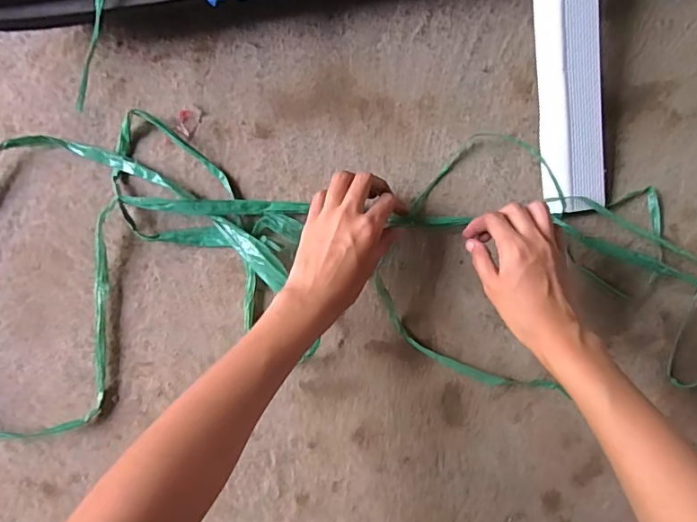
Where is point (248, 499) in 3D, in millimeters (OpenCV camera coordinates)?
(-91, 224, 480)

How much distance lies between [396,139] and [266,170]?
12.8cm

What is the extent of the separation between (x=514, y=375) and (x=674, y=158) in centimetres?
27.1

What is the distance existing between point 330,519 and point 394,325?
0.632ft

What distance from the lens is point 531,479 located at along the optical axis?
1.522 feet

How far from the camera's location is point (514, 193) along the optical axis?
1.574 ft

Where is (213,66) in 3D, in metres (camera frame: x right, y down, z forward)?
(-0.125, -0.184, 0.498)

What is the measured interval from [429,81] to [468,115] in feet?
0.164

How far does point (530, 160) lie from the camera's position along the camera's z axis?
1.578ft

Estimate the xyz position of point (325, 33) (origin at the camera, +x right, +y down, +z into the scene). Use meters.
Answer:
(-0.019, -0.218, 0.496)

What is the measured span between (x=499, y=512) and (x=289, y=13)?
51.9cm

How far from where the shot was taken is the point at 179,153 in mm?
492

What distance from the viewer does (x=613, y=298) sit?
47.2 centimetres

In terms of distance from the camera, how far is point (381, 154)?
48.7cm

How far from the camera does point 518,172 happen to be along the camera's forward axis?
1.581ft

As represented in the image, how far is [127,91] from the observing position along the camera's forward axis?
1.640 feet

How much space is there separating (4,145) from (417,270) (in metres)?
0.388

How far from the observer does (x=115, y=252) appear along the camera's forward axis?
0.493 m
